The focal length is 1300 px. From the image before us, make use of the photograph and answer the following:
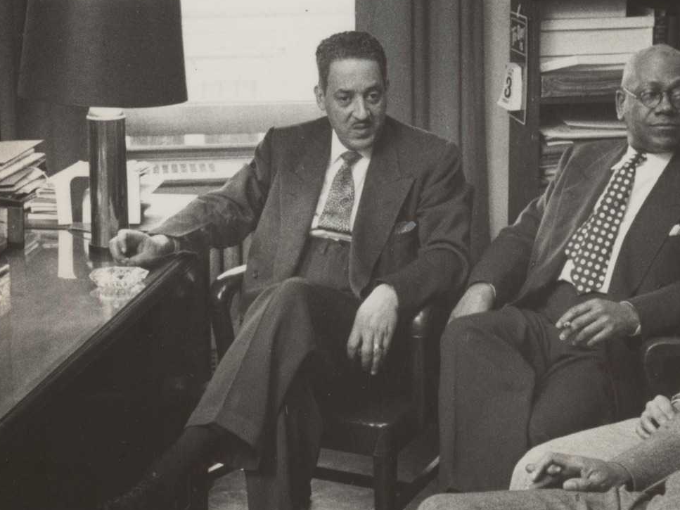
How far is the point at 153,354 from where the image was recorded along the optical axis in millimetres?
3234

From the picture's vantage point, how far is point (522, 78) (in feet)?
14.0

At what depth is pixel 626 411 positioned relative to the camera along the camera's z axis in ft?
10.1

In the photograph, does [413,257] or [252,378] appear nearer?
[252,378]

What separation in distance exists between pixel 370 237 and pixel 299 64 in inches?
57.3

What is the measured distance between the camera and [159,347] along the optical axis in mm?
3274

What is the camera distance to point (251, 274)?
3382 millimetres

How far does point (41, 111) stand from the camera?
426 centimetres

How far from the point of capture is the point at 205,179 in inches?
178

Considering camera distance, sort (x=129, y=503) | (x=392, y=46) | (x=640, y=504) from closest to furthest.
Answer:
(x=640, y=504)
(x=129, y=503)
(x=392, y=46)

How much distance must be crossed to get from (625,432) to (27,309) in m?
1.24

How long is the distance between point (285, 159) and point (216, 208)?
0.76ft

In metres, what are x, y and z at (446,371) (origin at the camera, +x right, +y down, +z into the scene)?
(0.24, 0.27, 3.08)

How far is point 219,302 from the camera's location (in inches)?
130

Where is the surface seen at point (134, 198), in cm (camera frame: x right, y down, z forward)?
(-54, -15, 341)

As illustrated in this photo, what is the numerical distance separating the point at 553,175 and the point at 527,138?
0.53 metres

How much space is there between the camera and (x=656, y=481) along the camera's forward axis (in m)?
2.39

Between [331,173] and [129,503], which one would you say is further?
[331,173]

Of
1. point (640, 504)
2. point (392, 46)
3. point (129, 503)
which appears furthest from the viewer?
point (392, 46)

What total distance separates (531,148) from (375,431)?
5.13 ft

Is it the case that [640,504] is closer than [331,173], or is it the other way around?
[640,504]

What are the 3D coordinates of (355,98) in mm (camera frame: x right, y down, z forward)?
(38, -396, 3279)

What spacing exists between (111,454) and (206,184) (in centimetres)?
173
